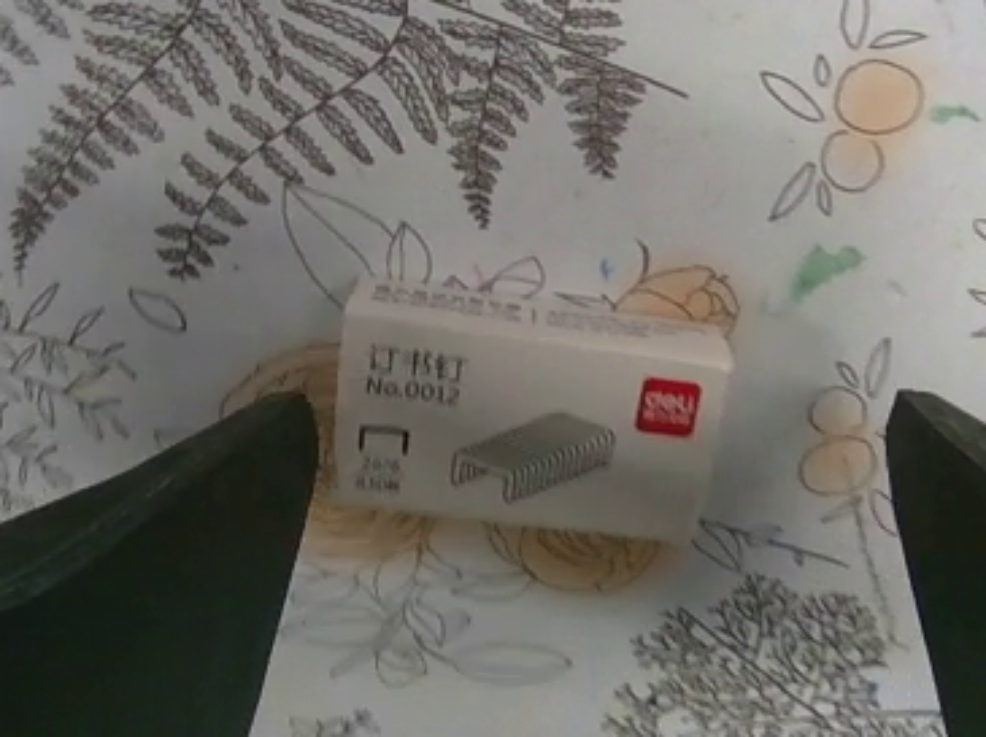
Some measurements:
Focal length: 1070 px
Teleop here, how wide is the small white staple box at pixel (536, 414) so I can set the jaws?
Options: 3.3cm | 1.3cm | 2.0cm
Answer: 3.3cm
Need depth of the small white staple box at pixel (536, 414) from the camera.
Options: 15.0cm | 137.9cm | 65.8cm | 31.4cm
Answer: 15.0cm
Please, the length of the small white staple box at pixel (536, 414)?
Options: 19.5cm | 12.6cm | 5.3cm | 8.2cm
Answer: 5.3cm
